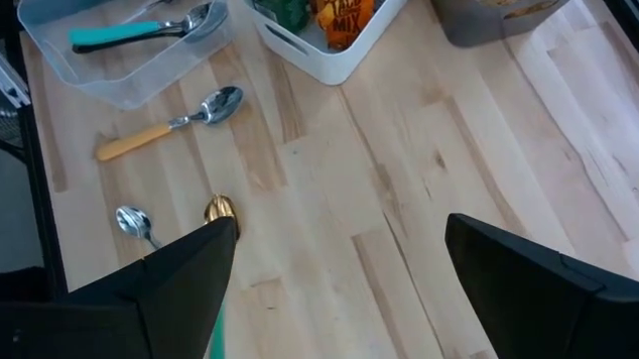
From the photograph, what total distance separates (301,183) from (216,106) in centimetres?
13.5

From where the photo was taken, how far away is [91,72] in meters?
0.418

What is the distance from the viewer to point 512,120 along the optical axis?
1.256 ft

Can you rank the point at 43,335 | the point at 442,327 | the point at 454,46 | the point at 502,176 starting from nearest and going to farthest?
1. the point at 43,335
2. the point at 442,327
3. the point at 502,176
4. the point at 454,46

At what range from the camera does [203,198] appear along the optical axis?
0.379 meters

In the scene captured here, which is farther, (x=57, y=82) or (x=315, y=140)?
(x=57, y=82)

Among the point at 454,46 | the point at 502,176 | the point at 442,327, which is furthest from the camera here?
the point at 454,46

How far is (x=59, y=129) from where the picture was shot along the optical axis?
1.326 feet

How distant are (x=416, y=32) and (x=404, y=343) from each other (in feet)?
1.191

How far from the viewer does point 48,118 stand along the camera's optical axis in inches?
16.06

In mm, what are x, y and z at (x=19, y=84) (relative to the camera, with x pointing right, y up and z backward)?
(-379, 120, -408)

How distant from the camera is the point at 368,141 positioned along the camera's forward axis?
0.385 meters

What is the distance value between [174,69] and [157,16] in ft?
0.330

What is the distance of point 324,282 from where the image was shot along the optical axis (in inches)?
13.97

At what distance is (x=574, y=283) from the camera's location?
0.062 meters

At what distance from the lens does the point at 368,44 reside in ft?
1.260

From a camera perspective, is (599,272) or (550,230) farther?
(550,230)

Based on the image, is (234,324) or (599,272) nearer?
(599,272)

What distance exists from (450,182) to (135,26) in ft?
1.385

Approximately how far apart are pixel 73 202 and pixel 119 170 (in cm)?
6.4

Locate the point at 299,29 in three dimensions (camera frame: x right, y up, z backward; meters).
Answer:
(-0.024, 0.186, -0.405)

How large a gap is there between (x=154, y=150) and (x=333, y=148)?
0.704 feet

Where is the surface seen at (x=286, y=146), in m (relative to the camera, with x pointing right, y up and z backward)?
(-0.039, 0.039, -0.388)
